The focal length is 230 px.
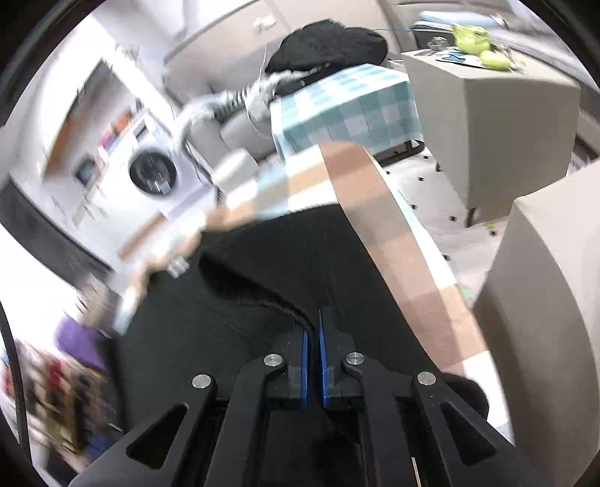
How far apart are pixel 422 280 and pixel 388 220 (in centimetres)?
7.3

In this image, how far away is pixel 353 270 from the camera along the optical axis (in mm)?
174

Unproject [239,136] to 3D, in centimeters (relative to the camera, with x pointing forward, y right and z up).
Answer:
(141.3, -49.7, 88.4)

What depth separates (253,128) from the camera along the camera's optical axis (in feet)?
4.546

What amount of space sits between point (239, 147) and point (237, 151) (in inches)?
2.48

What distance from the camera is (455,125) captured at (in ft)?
1.225

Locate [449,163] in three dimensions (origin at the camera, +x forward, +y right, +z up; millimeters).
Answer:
(528, 406, 279)

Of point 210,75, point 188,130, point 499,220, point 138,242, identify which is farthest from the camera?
point 138,242

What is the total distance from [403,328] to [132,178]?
2.385m

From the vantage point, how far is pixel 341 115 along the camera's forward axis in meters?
0.740

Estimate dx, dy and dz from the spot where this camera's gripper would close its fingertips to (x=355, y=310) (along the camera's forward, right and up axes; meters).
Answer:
(0.022, 0.031, 0.002)

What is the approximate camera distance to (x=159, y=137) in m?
1.423

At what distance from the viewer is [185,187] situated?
6.144ft

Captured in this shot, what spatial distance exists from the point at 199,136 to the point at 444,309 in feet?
5.731

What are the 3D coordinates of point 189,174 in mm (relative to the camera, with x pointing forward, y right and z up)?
(1785, -1091, 785)

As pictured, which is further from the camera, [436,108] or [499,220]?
[499,220]

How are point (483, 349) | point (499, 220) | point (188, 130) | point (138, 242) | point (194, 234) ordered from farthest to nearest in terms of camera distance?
1. point (138, 242)
2. point (188, 130)
3. point (499, 220)
4. point (194, 234)
5. point (483, 349)

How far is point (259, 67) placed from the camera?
1558 mm

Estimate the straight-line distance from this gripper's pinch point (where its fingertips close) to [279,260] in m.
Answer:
0.079

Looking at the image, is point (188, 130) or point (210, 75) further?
point (210, 75)

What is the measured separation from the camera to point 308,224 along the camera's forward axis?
0.705ft

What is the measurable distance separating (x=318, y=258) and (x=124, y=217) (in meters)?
2.915

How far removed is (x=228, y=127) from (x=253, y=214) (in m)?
1.450

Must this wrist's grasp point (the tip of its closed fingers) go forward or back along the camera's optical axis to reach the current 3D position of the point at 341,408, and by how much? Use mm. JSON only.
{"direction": "back", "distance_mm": 67}

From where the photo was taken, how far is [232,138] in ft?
4.651

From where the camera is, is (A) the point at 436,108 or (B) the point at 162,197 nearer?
(A) the point at 436,108

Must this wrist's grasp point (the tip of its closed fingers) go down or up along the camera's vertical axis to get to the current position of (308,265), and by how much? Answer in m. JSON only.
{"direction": "up", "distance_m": 0.032}
